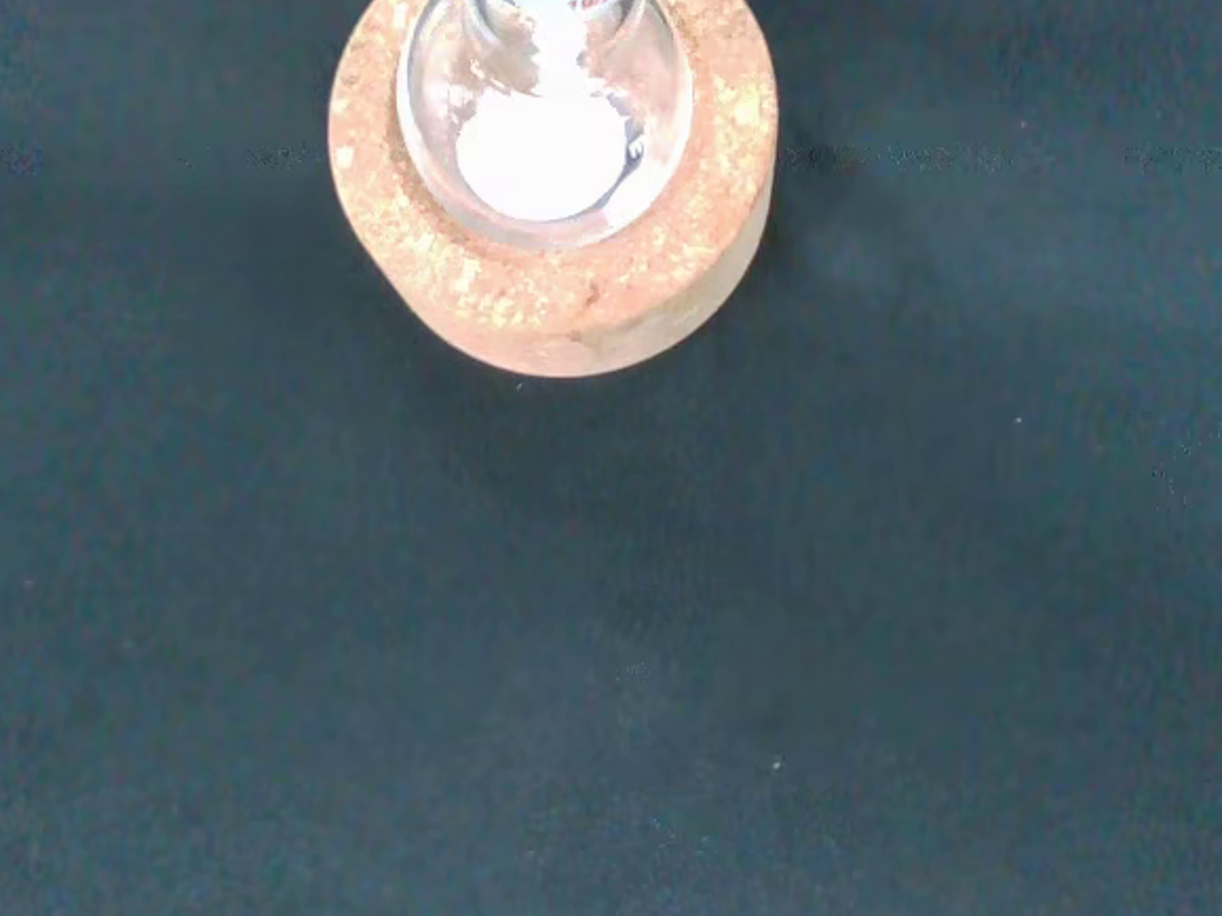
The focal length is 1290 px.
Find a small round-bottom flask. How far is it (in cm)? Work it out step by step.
Position in the image: (543, 89)
Endpoints: (397, 110), (691, 110)
Apparent span = 691 - 397 = 294 px
Actual span ~ 4.9 cm
Distance = focal length * actual span / apparent span = 1290 * 4.9 / 294 = 21.5 cm
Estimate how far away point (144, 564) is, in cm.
24.5
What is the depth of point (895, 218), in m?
0.244
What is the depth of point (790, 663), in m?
0.231
